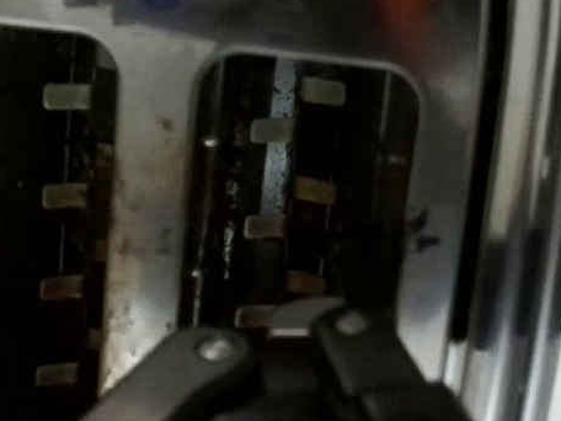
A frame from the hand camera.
Query: Identify the one closer to the camera: the spot at column 384, row 15 or the spot at column 273, row 143.
Result: spot at column 384, row 15
Query: Does the gap between the lens and the spot at column 389, row 17 exceed 7.8 cm?
Result: yes
Query: What is the range offset of the spot at column 345, row 260 behind the spot at column 281, row 414, in cm? Round it. Number only.
Result: 5
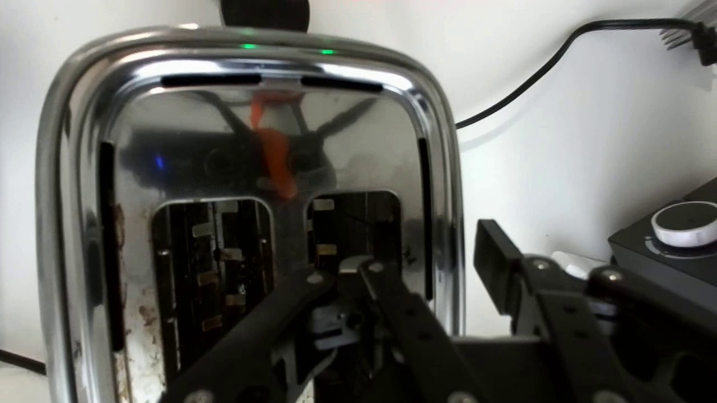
Query: Identify the one closer to the camera: the spot at column 52, row 129 or the spot at column 615, row 202.
Result: spot at column 52, row 129
Query: Does the gap between the lens and the spot at column 464, row 196 exceed 70 cm?
Result: no
Query: What is the range offset of the spot at column 24, row 91 behind the spot at column 455, row 331, in cm? Round it. Number only.
Result: 12
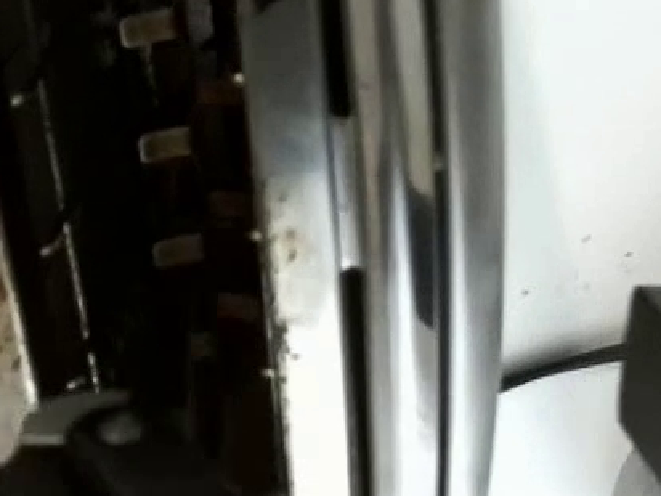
Query: Identify the one closer to the camera: the spot at column 592, row 15 or the spot at column 450, row 365.
Result: spot at column 450, row 365
Query: Does the gap between the lens and the spot at column 350, row 10 exceed 10 cm?
Result: yes
Query: What is the range offset of the spot at column 533, row 467 behind the spot at column 538, row 13, in cm? Round it. Number only.
Result: 7
